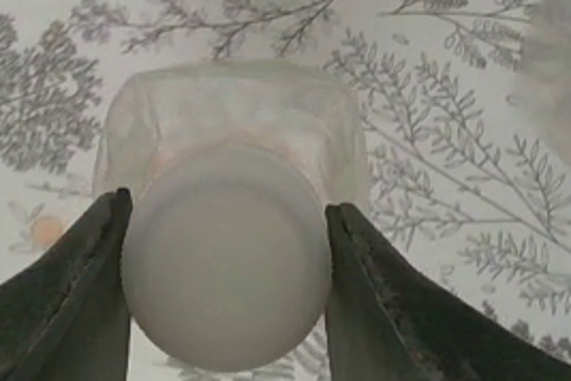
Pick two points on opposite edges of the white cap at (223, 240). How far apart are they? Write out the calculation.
Actual span ≈ 3.4 cm
Edges: (212, 149), (239, 370)
Span in the image = √((239 - 212)² + (370 - 149)²) = 223 px
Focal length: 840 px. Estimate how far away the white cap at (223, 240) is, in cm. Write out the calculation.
Depth = focal length × actual span / span in the image = 840 × 3.4 / 223 = 12.8 cm
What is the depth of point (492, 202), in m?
0.309
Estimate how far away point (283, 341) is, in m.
0.128
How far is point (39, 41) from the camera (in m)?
0.323
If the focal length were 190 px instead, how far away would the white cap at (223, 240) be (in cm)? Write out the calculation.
Depth = focal length × actual span / span in the image = 190 × 3.4 / 223 = 2.9 cm
